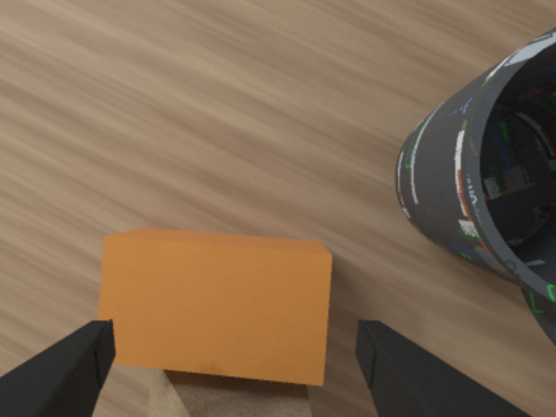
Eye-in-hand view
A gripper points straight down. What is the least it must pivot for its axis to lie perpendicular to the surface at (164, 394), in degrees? 60
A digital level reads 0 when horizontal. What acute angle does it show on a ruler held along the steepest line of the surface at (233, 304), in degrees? 0
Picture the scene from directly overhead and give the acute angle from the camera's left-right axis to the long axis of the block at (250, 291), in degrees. 4
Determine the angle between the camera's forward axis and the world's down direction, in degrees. 2
